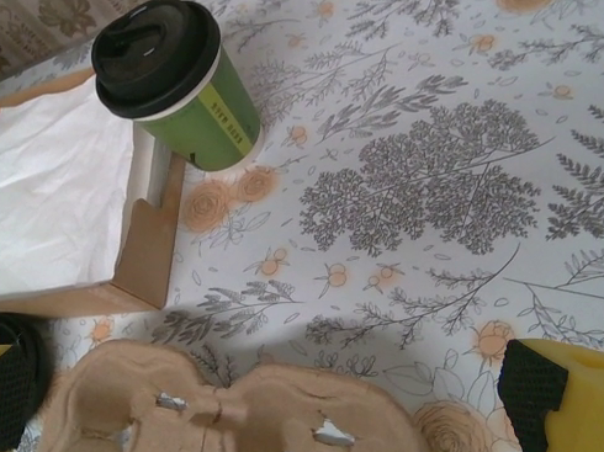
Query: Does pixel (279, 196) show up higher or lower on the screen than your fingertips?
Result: Higher.
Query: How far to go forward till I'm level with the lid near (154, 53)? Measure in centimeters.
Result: 22 cm.
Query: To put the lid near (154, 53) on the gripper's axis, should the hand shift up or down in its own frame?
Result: Up.
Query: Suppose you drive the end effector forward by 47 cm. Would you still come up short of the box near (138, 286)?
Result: Nope.
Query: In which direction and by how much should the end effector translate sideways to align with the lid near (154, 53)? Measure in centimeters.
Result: 6 cm to the left.
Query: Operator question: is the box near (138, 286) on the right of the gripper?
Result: Nope.
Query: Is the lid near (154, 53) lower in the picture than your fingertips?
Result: Nope.
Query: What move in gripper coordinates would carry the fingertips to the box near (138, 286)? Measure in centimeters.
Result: 8 cm to the left, 13 cm down and 19 cm forward.
